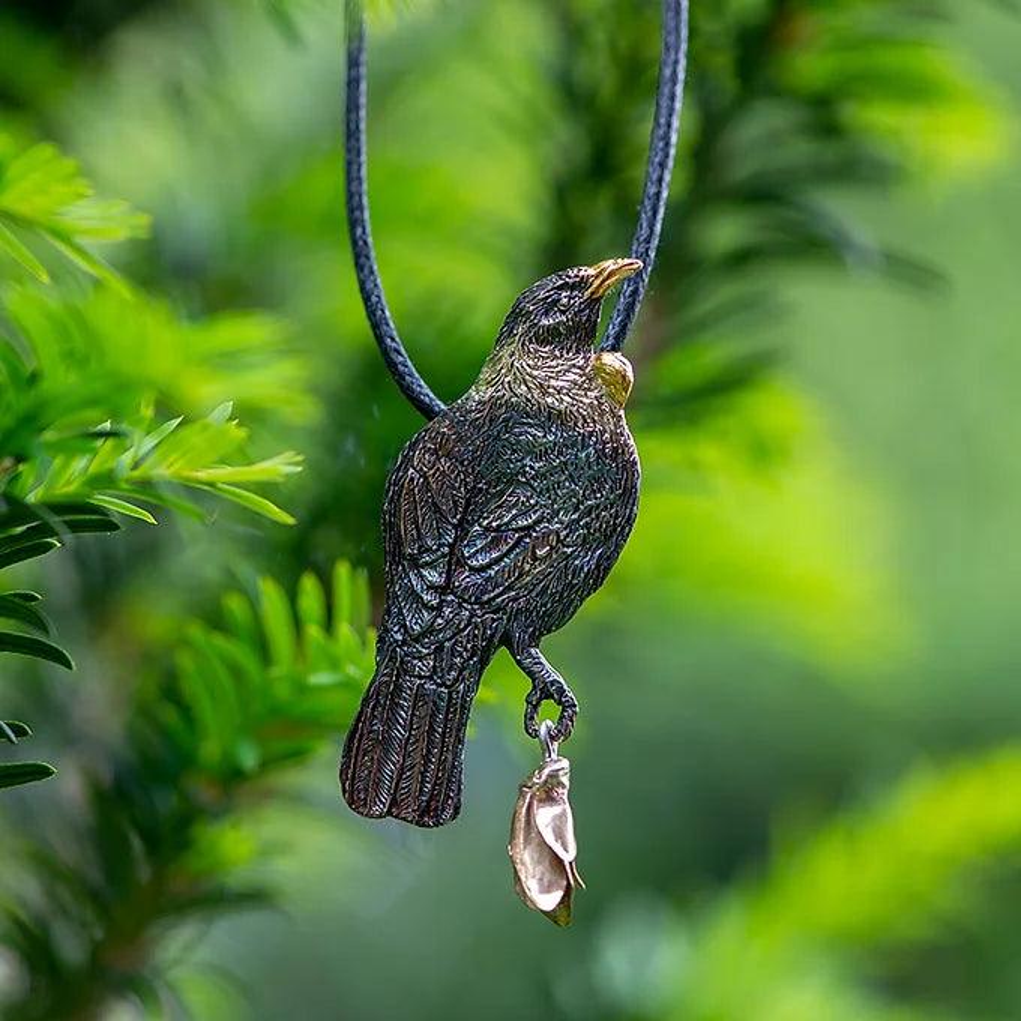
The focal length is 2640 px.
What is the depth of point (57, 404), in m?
0.23
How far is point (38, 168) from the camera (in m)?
0.23
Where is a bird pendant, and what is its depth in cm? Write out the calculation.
Position in the image: (494, 542)
Opposite edges: (391, 813), (602, 263)
Apparent size = √((602 - 391)² + (813 - 263)²) = 589 px
Actual size ≈ 5.7 cm
Distance = focal length × actual size / apparent size = 2640 × 5.7 / 589 = 25.5 cm
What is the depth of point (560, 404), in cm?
25.9
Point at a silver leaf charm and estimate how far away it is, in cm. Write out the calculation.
Position in the image: (545, 840)
Opposite edges: (544, 722), (551, 921)
Apparent size = √((551 - 544)² + (921 - 722)²) = 199 px
Actual size ≈ 1.8 cm
Distance = focal length × actual size / apparent size = 2640 × 1.8 / 199 = 23.9 cm
